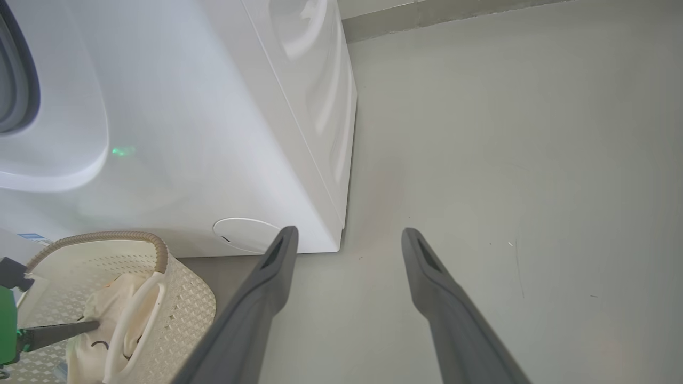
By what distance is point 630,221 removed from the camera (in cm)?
29.5

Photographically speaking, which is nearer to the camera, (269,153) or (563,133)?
(269,153)

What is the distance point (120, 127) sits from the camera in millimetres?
202

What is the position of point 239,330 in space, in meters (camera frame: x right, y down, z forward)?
(-0.025, 0.033, 0.062)

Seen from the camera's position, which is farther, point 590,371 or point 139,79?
point 590,371

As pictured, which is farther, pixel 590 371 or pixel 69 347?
pixel 69 347

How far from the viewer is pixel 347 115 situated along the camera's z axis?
468 mm

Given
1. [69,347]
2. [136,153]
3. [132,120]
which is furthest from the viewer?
[69,347]

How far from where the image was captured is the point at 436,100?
1.748 ft

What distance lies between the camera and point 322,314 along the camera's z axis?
0.330m

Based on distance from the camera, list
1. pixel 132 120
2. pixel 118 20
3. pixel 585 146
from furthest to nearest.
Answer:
1. pixel 585 146
2. pixel 132 120
3. pixel 118 20

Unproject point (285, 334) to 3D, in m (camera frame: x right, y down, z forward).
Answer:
(-0.071, 0.179, 0.327)

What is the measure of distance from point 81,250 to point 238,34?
1.397 feet

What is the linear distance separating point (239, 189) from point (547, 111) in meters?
0.500

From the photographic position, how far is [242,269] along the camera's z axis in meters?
0.403

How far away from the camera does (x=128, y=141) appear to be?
0.214 m

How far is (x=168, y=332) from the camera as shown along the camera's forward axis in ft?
0.925

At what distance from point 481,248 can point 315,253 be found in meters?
0.222

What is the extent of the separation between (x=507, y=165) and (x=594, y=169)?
0.354 ft

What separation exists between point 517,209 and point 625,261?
11.9cm

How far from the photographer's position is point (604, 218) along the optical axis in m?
0.306

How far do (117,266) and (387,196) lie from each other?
43.7cm

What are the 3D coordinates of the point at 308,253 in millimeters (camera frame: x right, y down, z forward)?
(-49, 93, 390)
